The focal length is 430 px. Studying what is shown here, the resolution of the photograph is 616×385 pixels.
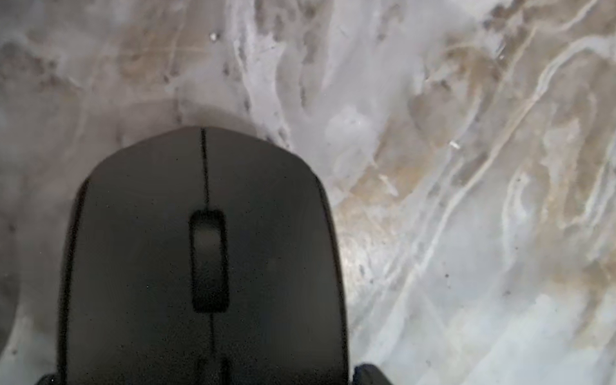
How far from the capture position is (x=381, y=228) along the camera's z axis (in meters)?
0.12

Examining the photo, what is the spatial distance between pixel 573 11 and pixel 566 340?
0.08 meters

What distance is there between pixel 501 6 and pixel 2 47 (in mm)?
118

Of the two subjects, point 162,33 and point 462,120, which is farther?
point 462,120

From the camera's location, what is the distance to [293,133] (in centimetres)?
10.5

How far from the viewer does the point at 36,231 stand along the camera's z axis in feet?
0.29

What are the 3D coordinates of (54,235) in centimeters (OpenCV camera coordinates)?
(-5.7, 1.0, 8.9)

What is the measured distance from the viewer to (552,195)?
0.439 ft

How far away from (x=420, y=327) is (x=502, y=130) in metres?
0.05

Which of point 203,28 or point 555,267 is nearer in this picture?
point 203,28

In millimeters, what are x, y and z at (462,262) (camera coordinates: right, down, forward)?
(38, 16, 129)

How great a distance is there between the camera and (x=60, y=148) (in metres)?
0.09

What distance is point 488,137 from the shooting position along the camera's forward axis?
123 mm

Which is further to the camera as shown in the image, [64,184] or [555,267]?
[555,267]

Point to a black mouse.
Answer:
(207, 256)

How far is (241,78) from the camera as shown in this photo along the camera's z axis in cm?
9.8

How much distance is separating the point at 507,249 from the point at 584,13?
5.9 cm

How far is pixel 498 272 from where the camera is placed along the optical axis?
0.436 feet
